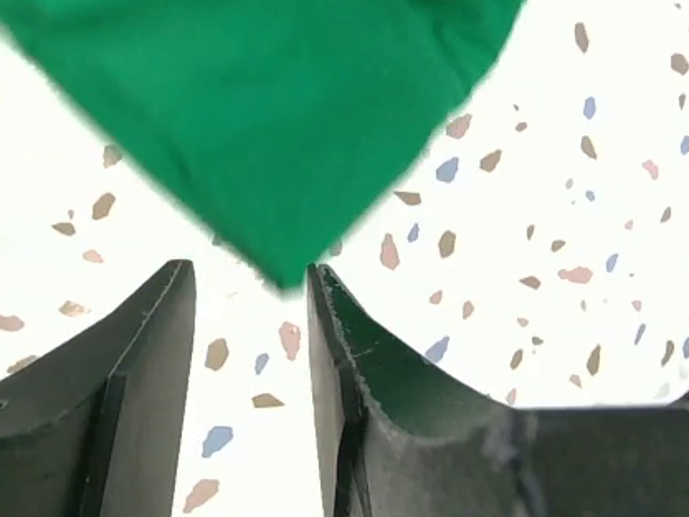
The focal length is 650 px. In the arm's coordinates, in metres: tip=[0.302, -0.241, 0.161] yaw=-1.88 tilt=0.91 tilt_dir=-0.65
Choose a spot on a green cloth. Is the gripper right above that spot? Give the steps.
Green cloth: at (265, 53)
Going straight down, the gripper lands at: (126, 218)
Error right in the image ≈ 0.064 m
Error up in the image ≈ 0.078 m
Image right, in the arm's axes = (cos(yaw), sin(yaw)) = (cos(-1.88), sin(-1.88)) = (-0.304, -0.953)
Image up, in the arm's axes = (-sin(yaw), cos(yaw)) = (0.953, -0.304)
Move = error right × image right + error up × image up = 0.064 × (-0.304, -0.953) + 0.078 × (0.953, -0.304) = (0.055, -0.085) m
Goal = tip + move = (0.302, -0.241) + (0.055, -0.085) = (0.357, -0.326) m
Distance to move = √(0.055² + (-0.085)²) = 0.101 m
Lined up (within 0.02 m)? 0.101 ≥ 0.02, so no
